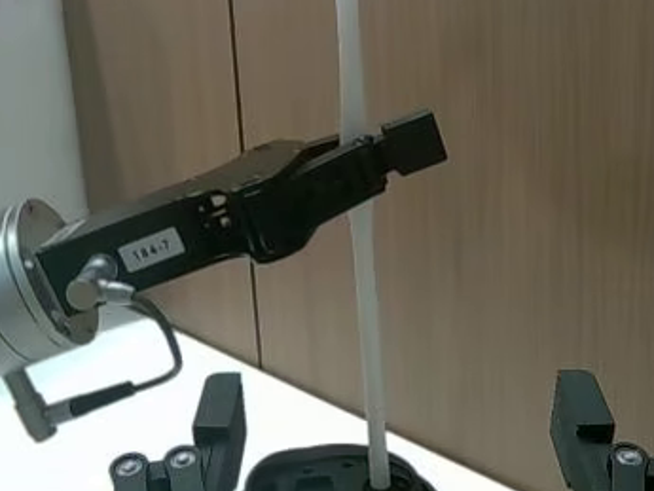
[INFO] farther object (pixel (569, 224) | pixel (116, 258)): pixel (569, 224)
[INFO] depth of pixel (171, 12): 680mm
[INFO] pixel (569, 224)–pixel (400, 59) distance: 155mm
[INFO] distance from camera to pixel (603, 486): 146mm
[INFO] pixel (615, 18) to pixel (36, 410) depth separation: 74mm
